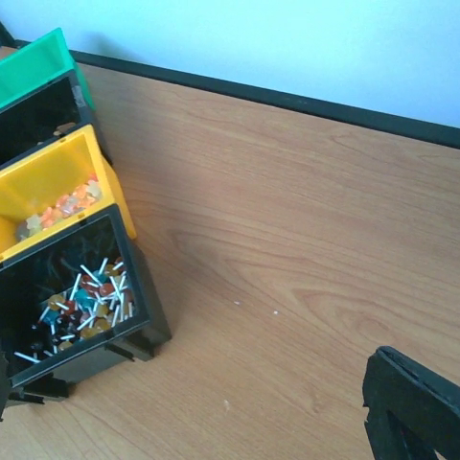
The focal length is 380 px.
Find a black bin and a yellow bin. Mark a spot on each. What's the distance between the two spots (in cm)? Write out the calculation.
Black bin: at (21, 283), depth ≈ 36.7 cm
Yellow bin: at (21, 191), depth ≈ 43.5 cm
Difference across the image ≈ 10.2 cm
Depth difference = 43.5 - 36.7 = 6.8 cm
Distance = sqrt(difference across the image^2 + depth difference^2) = sqrt(10.2^2 + 6.8^2) = 12.3 cm
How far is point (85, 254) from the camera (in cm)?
37.4
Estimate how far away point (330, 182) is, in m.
0.370
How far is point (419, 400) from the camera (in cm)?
7.1
